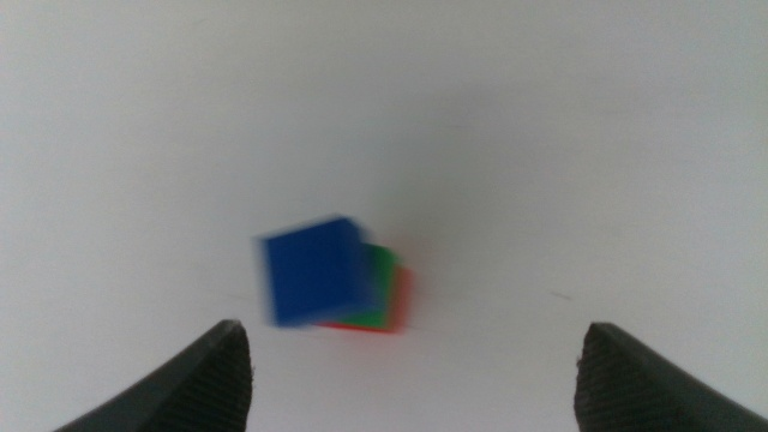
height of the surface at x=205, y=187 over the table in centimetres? 0.0 cm
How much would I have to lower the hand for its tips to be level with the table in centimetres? 29.8 cm
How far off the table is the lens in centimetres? 42.0 cm
